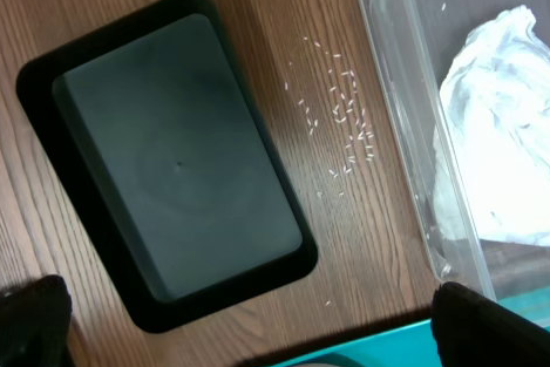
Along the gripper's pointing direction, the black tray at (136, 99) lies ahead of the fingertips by 283 mm.
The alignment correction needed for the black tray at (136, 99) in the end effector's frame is 112 mm to the left and 33 mm down.
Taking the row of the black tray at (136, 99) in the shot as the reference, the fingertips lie below it.
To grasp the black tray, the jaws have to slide left.
